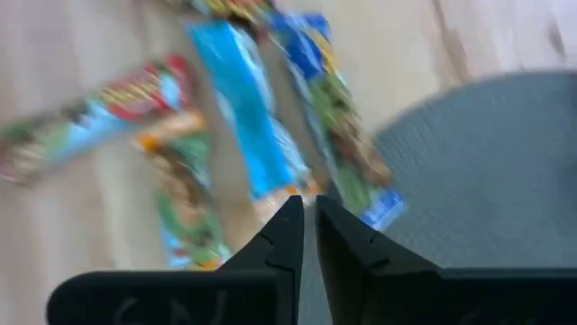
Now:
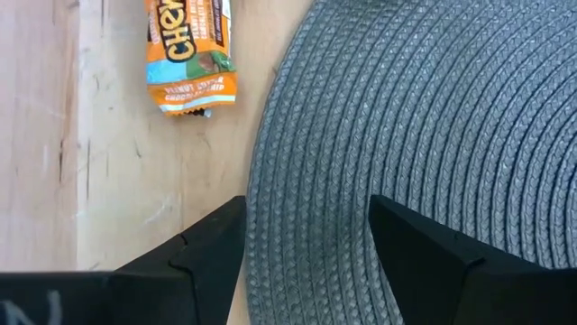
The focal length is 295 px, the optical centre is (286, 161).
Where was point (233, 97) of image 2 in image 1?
out of view
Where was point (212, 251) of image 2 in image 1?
on the gripper
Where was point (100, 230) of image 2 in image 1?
out of view
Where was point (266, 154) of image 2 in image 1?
out of view
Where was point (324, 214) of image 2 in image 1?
out of view
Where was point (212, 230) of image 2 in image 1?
on the gripper
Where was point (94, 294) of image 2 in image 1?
on the gripper
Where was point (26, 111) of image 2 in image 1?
out of view
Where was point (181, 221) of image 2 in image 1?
out of view
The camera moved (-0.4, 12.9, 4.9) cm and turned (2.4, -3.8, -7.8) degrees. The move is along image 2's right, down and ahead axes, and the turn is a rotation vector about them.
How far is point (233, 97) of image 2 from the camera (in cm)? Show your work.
In image 1: out of view, so can't triangulate
Depth by eye ≈ 11.3 cm
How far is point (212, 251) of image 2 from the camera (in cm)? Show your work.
In image 1: it moves with the camera, so can't triangulate
Depth by eye ≈ 7.1 cm
